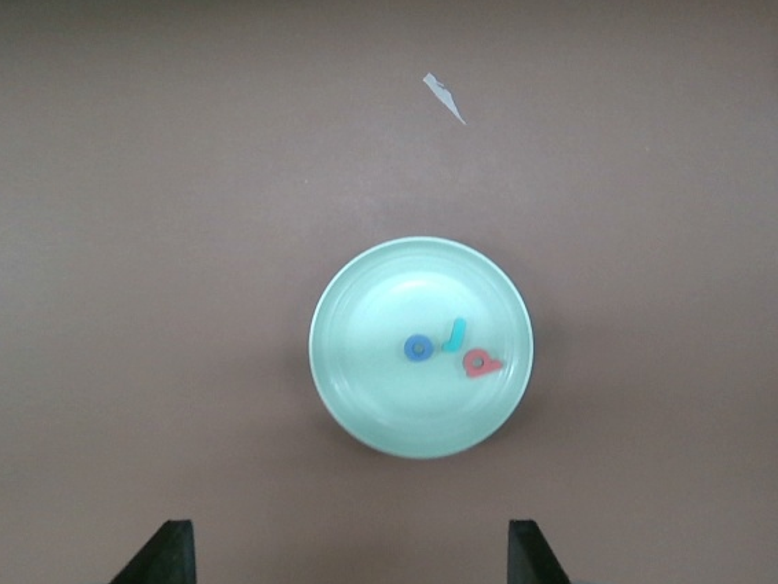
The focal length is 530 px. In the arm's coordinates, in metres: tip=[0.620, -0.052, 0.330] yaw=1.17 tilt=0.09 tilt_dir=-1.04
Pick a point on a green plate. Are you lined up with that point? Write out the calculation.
Green plate: pixel (419, 337)
Going straight down, the gripper lands at: (394, 340)
Gap right in the picture ≈ 0.023 m
Gap up in the picture ≈ 0.003 m
Picture right, in the arm's axes = (cos(yaw), sin(yaw)) = (cos(1.17), sin(1.17)) = (0.390, 0.921)
Picture up, in the arm's axes = (-sin(yaw), cos(yaw)) = (-0.921, 0.390)
Move = gap right · picture right + gap up · picture up = 0.023 · (0.390, 0.921) + 0.003 · (-0.921, 0.390) = (0.006, 0.022) m
Goal = tip + move = (0.620, -0.052) + (0.006, 0.022) = (0.626, -0.030) m
Distance to move = √(0.006² + 0.022²) = 0.023 m
Lined up (within 0.02 m)? 0.023 ≥ 0.02, so no
